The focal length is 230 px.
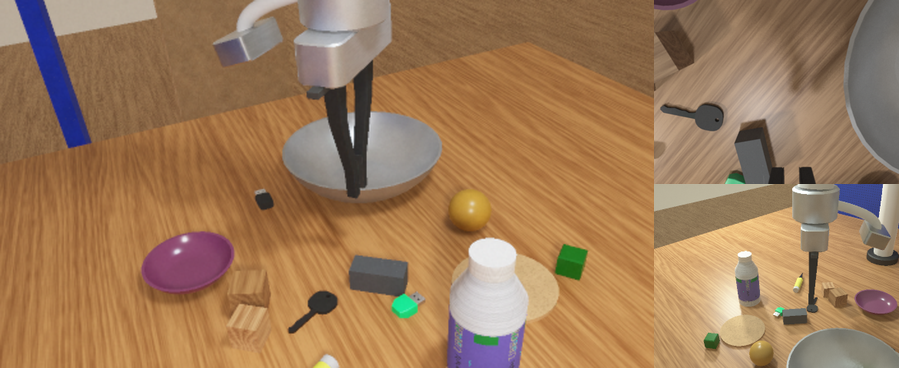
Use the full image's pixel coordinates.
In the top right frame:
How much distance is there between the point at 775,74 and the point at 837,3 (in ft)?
0.25

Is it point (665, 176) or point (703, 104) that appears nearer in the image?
point (703, 104)

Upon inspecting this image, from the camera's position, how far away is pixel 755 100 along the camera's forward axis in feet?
0.69

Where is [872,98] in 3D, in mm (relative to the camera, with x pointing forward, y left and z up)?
(191, -81, -6)

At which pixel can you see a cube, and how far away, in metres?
[657,57], 0.171 metres

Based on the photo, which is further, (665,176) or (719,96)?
(665,176)

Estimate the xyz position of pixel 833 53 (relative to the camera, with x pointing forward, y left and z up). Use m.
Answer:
(0.196, -0.049, 0.033)

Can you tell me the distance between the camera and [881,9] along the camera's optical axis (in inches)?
6.41

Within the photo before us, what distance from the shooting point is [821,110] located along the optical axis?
0.21 meters

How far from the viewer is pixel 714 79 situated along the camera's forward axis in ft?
0.68

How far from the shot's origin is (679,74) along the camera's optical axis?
207mm

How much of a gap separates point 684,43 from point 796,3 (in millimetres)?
100

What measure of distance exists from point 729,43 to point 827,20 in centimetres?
8.4

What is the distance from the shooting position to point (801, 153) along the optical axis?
0.742ft

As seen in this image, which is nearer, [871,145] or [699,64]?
[871,145]

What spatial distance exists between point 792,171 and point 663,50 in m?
0.16

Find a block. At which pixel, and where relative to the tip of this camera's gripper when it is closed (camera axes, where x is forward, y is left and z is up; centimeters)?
(753,156), offset (6.1, 2.9, -0.6)

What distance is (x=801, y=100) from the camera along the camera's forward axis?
0.21 m

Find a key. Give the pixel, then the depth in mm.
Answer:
(701,116), 214 mm

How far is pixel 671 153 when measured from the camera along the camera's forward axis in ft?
0.76
